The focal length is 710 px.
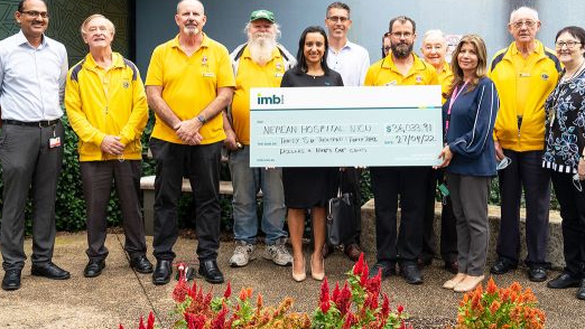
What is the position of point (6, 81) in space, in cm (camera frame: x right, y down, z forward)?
(-220, -64, 548)

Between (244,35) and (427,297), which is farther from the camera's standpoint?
(244,35)

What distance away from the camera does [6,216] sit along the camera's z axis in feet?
18.2

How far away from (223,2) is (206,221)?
4769 mm

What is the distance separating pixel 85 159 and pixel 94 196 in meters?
0.31

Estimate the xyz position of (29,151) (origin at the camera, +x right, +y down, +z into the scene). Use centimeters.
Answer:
(-202, -10, 549)

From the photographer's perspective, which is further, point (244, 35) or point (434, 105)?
point (244, 35)

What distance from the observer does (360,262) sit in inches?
141

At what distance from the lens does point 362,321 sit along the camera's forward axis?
3.47 metres

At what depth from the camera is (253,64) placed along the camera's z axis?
19.9ft

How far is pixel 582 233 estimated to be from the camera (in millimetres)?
5309

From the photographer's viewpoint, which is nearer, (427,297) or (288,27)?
(427,297)

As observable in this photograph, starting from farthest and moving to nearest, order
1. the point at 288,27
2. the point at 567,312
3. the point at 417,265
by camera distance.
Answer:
1. the point at 288,27
2. the point at 417,265
3. the point at 567,312

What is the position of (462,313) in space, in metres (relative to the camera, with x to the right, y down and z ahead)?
(0.94, 0.83, 3.92)

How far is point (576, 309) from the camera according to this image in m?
5.02

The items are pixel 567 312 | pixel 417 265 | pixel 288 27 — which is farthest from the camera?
pixel 288 27

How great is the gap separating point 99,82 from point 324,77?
1.80 meters

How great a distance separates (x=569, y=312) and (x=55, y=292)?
372 centimetres

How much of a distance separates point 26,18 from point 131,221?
1.81 m

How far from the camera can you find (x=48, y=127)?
220 inches

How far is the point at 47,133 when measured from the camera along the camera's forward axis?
5572 mm

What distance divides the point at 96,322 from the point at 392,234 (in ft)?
7.94

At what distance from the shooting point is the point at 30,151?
5489mm
